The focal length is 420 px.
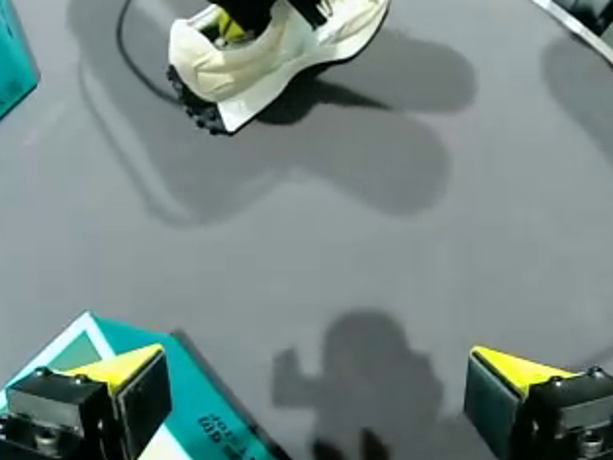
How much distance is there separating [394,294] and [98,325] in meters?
0.23

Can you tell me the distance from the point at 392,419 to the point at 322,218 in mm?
187

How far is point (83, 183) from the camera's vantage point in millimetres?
403

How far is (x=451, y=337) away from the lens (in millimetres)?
331

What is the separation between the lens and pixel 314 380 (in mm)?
328

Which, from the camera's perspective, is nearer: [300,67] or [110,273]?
[110,273]

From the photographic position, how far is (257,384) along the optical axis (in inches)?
12.97

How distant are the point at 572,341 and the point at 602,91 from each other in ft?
1.05

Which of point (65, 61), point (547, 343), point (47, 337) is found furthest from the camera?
point (65, 61)

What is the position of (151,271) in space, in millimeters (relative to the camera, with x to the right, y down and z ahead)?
(-144, 39, 367)

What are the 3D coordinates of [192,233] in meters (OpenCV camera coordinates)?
(-0.106, 0.004, 0.376)

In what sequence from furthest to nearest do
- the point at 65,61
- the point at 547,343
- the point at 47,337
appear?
1. the point at 65,61
2. the point at 47,337
3. the point at 547,343

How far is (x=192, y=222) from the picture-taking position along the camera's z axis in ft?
1.25

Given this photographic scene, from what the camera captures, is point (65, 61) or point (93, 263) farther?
point (65, 61)

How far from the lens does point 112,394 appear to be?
7.5 cm

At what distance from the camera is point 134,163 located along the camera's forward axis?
15.95 inches

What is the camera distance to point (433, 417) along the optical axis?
1.016 feet

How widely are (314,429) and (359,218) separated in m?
0.19

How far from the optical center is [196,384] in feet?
0.98

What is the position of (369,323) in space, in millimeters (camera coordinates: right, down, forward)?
(52, 79, 340)

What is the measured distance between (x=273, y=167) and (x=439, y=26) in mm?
274

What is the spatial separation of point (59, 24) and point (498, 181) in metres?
0.65
